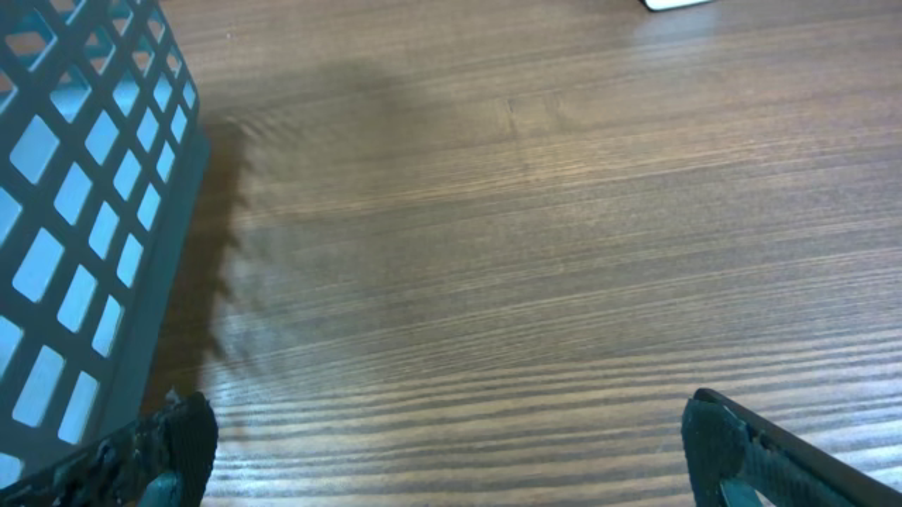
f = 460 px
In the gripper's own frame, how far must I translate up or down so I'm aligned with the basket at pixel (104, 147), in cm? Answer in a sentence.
The up/down offset of the basket at pixel (104, 147) from the tool axis, in the tool frame, is 2.5 cm up.
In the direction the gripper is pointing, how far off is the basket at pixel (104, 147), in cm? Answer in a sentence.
The axial distance from the jaws to the basket at pixel (104, 147) is 13.9 cm.
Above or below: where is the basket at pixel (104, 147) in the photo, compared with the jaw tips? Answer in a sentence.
The basket at pixel (104, 147) appears above the jaw tips in the photo.
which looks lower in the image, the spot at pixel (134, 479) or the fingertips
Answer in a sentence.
The spot at pixel (134, 479) is lower in the image.
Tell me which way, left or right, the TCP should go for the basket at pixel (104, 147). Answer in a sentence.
Relative to the end effector, the basket at pixel (104, 147) falls on the left.
